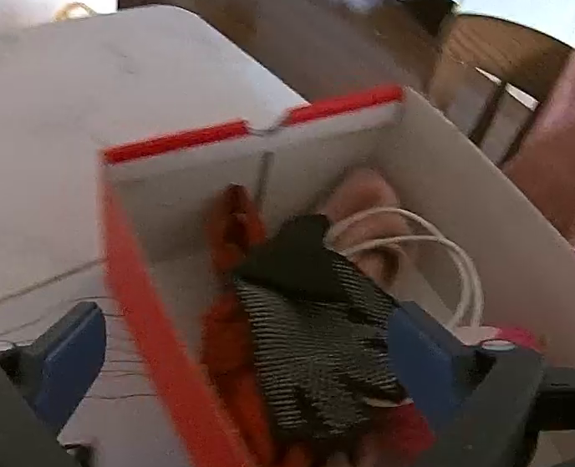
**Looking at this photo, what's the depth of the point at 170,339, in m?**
0.261 metres.

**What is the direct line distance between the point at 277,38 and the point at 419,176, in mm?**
1695 millimetres.

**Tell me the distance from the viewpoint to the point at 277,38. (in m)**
1.991 metres.

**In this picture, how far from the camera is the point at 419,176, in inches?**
16.1 inches.

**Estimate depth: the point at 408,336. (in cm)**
12.6 centimetres.

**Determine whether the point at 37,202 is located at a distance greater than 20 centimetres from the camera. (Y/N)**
Y.

